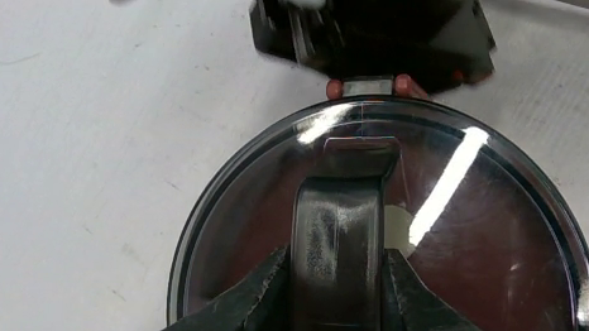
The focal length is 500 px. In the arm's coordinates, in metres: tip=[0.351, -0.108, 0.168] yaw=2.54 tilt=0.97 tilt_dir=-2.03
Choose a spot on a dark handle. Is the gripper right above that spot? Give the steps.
Dark handle: at (336, 243)
Going straight down, the gripper lands at: (339, 260)
Offset right in the image ≈ 0.005 m
Offset up in the image ≈ 0.006 m
Image right, in the arm's axes = (cos(yaw), sin(yaw)) = (cos(2.54), sin(2.54)) = (-0.824, 0.566)
Image up, in the arm's axes = (-sin(yaw), cos(yaw)) = (-0.566, -0.824)
Move = offset right × image right + offset up × image up = 0.005 × (-0.824, 0.566) + 0.006 × (-0.566, -0.824) = (-0.008, -0.002) m
Target = tip + move = (0.351, -0.108) + (-0.008, -0.002) = (0.343, -0.110) m
Distance to move = √((-0.008)² + (-0.002)²) = 0.008 m
Lined up (within 0.02 m)? 0.008 < 0.02, so yes
